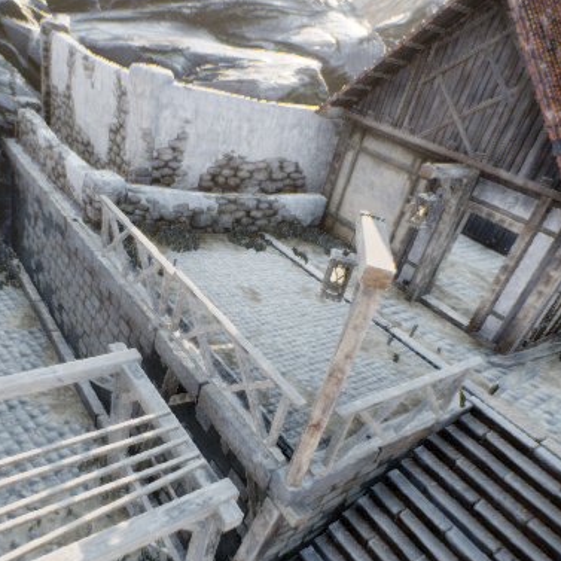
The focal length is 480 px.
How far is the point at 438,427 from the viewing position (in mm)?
7597

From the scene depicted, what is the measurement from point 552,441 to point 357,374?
10.2 ft

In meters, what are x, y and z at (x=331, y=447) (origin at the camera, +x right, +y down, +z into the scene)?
(0.58, 2.01, 5.61)

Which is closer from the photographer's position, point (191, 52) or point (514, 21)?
point (514, 21)

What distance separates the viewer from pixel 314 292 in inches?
403

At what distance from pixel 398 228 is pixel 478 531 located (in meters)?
6.53

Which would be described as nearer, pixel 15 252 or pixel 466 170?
pixel 466 170

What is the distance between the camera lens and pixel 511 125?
910cm

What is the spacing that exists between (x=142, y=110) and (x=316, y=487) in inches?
315

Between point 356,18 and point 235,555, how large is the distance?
82.0 feet

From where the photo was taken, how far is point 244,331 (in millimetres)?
8278

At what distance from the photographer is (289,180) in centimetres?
1255

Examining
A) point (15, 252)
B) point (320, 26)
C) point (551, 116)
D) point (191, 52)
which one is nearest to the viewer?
point (551, 116)

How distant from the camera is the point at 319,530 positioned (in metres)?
7.18

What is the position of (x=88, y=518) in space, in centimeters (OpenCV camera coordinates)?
(-207, 257, 470)

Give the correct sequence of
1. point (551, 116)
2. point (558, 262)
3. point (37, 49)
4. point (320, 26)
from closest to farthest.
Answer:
point (551, 116)
point (558, 262)
point (37, 49)
point (320, 26)

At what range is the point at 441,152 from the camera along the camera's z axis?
10.1m

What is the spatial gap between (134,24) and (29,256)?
1251 cm

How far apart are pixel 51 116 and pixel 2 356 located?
7613 millimetres

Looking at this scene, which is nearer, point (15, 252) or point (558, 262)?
point (558, 262)

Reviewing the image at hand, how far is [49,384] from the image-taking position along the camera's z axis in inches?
251

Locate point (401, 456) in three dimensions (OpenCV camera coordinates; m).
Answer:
(1.89, 2.84, 7.61)

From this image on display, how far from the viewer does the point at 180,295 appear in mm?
7019
